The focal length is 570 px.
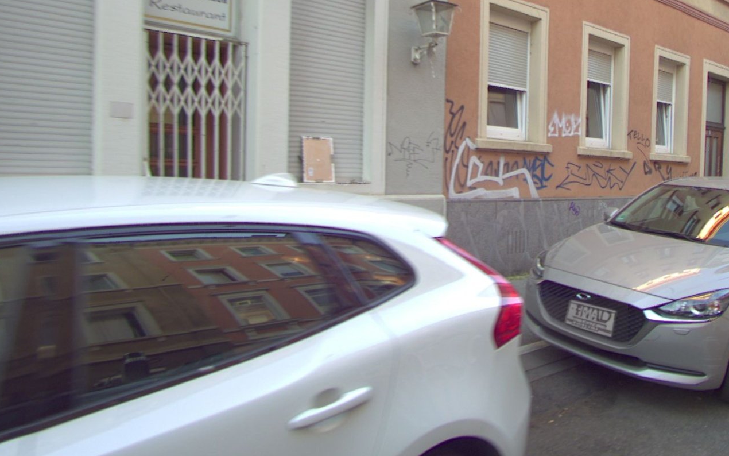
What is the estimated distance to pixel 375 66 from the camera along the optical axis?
6091mm

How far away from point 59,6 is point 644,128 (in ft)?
28.6

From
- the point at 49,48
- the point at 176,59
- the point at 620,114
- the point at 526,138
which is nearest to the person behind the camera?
the point at 49,48

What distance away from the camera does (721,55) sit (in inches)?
429

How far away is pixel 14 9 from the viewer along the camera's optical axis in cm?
440

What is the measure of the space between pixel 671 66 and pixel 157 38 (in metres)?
9.22

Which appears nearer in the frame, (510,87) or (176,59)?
(176,59)

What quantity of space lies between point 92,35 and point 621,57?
7.85 meters

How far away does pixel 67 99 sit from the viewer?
4.69 meters

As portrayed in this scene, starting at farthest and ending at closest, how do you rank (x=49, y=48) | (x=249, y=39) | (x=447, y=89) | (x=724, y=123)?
(x=724, y=123) → (x=447, y=89) → (x=249, y=39) → (x=49, y=48)

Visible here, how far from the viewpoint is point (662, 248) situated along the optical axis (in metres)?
4.06

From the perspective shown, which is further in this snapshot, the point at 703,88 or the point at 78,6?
the point at 703,88

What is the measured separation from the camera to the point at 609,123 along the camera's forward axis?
30.2ft

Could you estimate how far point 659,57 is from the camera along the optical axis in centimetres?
953

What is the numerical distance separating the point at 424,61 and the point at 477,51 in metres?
0.92

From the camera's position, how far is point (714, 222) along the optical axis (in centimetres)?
540

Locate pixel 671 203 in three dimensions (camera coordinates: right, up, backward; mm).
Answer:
(3071, 232, -5434)

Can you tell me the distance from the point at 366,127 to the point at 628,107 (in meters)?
5.26

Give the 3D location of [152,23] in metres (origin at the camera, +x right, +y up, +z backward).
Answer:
(-1.89, 1.77, -5.19)

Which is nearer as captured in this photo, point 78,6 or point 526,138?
point 78,6

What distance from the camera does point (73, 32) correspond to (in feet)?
15.2

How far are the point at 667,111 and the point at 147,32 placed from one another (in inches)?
376

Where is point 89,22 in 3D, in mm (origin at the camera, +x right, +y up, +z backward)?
(-2187, 1589, -4668)
